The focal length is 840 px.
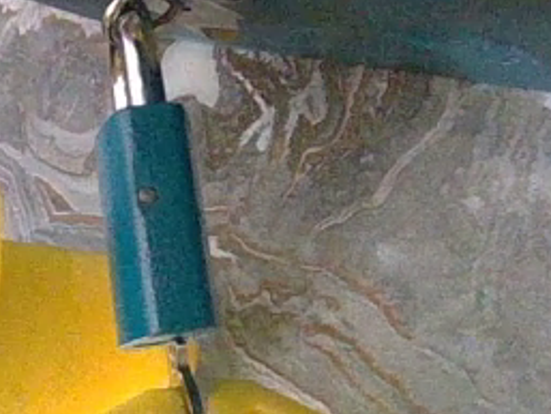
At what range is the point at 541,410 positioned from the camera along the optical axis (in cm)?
10.4

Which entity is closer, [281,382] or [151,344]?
[151,344]

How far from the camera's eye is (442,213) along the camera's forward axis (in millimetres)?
117

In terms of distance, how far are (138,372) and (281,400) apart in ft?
0.12

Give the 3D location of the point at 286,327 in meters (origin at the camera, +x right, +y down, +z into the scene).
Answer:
(0.001, 0.019, 0.135)

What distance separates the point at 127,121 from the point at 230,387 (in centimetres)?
3.1

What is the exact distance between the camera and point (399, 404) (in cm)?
11.8

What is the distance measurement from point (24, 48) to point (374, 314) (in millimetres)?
138

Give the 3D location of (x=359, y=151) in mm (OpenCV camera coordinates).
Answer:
(12, -9, 129)

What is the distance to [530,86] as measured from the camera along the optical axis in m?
0.11

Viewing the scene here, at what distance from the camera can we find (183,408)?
0.284ft

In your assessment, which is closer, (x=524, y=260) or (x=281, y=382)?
(x=524, y=260)

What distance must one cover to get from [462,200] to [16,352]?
69mm

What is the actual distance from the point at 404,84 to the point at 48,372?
6.7cm

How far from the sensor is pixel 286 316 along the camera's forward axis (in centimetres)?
13.5

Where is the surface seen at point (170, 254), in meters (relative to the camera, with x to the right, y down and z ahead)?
(-0.011, 0.005, 0.090)

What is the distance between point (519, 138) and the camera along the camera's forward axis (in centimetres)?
11.0

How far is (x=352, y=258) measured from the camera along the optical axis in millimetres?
127

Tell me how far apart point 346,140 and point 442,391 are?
4.0cm

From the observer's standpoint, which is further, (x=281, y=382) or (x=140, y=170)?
(x=281, y=382)

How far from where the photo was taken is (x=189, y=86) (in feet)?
0.53
